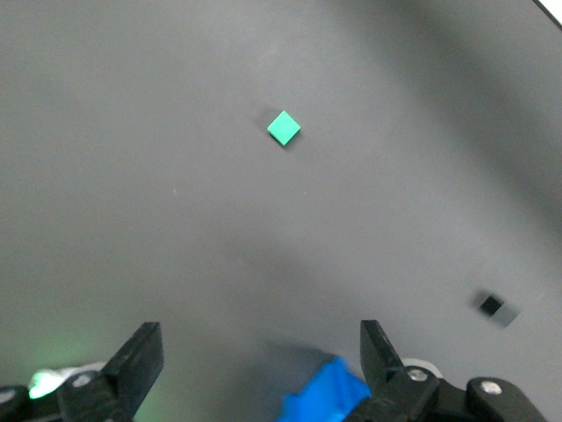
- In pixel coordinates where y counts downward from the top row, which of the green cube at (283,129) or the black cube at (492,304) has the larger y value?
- the black cube
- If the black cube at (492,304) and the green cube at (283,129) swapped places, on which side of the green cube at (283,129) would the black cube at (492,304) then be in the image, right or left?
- left
